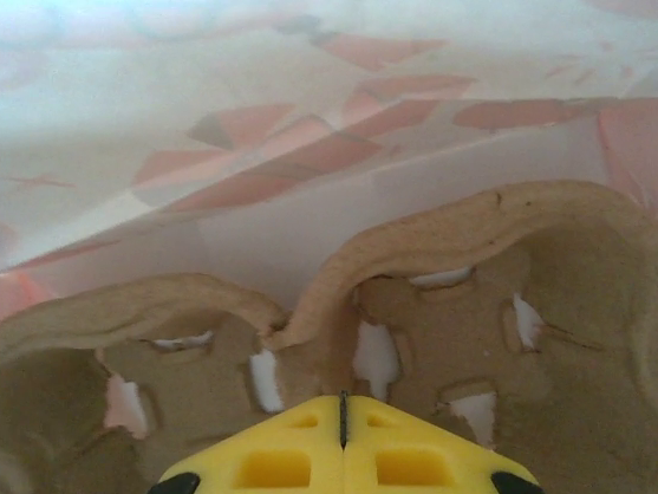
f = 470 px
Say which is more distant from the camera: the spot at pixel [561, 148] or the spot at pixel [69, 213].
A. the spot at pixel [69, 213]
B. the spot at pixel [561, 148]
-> A
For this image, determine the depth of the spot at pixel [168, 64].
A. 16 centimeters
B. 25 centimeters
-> A
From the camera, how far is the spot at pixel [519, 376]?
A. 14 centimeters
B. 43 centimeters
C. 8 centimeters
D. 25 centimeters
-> A
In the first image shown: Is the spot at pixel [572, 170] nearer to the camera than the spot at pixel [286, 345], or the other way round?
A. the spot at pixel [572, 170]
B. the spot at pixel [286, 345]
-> B
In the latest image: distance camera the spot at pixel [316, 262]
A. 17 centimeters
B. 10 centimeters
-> A
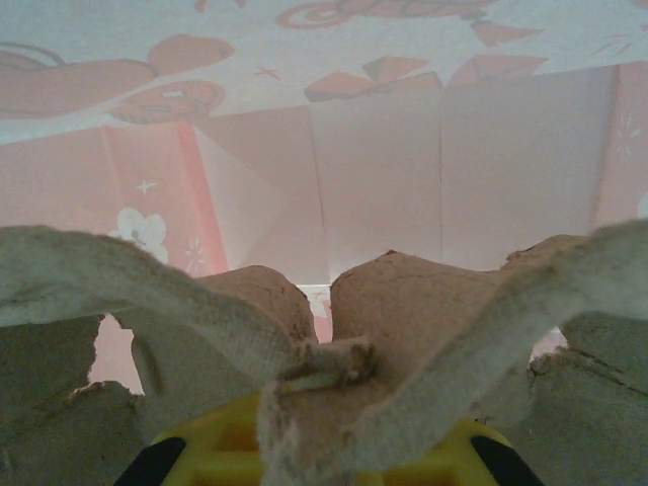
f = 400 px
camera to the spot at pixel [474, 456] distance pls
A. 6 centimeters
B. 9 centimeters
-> A
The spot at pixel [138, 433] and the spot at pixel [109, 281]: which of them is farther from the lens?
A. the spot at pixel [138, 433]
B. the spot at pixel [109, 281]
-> A
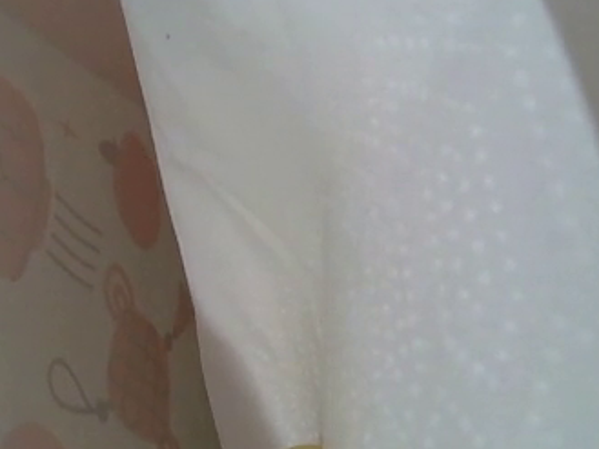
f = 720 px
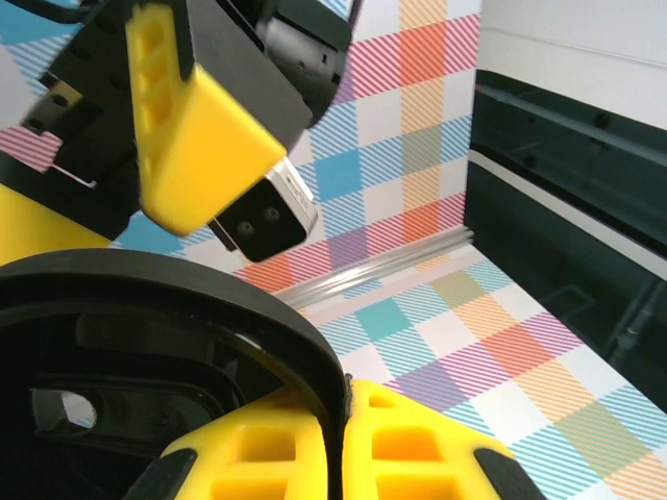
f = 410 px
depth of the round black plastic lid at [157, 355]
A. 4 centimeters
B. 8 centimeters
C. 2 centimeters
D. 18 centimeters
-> B
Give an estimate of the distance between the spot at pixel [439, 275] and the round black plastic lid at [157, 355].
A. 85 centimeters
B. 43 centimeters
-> A
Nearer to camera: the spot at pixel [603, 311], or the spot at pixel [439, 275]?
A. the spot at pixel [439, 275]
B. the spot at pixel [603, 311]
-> A
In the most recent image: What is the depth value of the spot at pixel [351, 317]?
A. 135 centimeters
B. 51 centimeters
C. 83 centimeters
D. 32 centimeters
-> C
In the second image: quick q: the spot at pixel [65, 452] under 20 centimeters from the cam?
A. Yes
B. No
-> A
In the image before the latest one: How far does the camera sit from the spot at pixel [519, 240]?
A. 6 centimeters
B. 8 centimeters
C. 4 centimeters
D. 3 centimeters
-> A
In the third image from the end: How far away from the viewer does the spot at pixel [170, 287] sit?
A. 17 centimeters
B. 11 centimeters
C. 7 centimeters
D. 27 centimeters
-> C
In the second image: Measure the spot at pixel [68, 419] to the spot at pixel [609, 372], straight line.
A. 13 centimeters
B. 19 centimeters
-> A
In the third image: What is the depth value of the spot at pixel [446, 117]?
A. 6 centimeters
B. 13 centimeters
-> A
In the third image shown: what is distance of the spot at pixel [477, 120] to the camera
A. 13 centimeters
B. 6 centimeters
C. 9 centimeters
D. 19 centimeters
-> B
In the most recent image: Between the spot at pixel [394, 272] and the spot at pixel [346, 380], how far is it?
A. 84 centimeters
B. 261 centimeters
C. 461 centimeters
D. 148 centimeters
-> A
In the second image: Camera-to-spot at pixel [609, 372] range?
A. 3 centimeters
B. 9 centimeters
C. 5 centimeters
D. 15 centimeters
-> B
